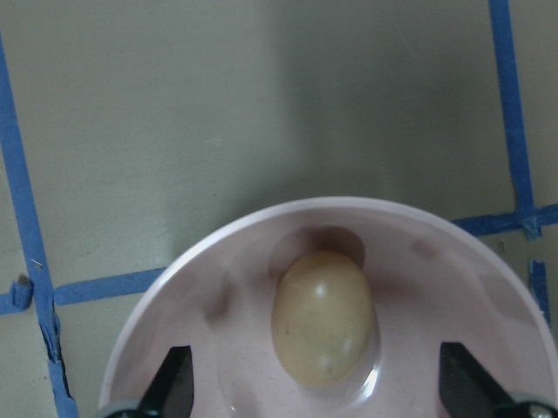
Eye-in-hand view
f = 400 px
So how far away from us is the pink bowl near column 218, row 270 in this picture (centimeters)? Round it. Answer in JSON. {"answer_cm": 17}
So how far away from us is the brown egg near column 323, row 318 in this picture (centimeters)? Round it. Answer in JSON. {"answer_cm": 16}
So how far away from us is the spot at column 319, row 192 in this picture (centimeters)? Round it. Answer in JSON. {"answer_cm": 19}
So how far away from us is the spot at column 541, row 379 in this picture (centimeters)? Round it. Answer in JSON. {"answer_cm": 13}
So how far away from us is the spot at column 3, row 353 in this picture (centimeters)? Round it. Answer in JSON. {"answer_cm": 19}
